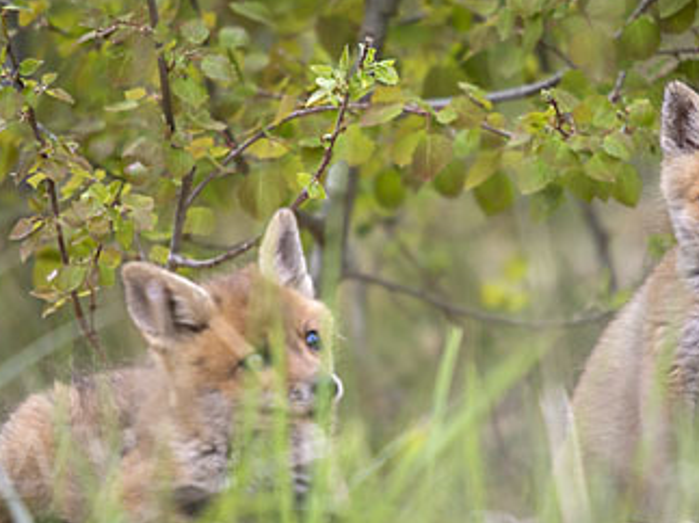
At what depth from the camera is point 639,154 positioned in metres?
10.2

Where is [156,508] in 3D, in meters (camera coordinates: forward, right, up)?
(7.38, -0.55, -0.70)

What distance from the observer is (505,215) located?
19609 millimetres

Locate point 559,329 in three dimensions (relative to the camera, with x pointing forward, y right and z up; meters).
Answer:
(11.96, 0.97, -0.32)

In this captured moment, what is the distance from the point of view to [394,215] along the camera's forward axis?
15.0 meters

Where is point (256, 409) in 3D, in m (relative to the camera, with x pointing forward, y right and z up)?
(7.61, -0.27, -0.43)

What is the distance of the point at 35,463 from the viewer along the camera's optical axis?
7.87 metres

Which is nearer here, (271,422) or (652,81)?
(271,422)

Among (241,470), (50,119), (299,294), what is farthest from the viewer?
(50,119)

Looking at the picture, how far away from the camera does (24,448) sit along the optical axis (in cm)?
794

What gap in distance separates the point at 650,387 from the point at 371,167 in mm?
2141

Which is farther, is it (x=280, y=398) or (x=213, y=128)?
(x=213, y=128)

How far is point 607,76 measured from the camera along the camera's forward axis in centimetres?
969

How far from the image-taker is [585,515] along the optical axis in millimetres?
7129

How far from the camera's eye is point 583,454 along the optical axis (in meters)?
9.89

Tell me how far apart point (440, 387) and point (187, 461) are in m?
1.08

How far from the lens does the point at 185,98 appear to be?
28.3ft

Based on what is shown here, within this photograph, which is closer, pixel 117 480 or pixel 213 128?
pixel 117 480

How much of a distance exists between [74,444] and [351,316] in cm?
774

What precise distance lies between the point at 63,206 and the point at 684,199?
2.34 meters

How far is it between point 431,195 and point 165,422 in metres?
5.81

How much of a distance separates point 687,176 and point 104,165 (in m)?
2.59

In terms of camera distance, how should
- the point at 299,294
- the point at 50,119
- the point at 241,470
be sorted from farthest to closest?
the point at 50,119 > the point at 299,294 > the point at 241,470
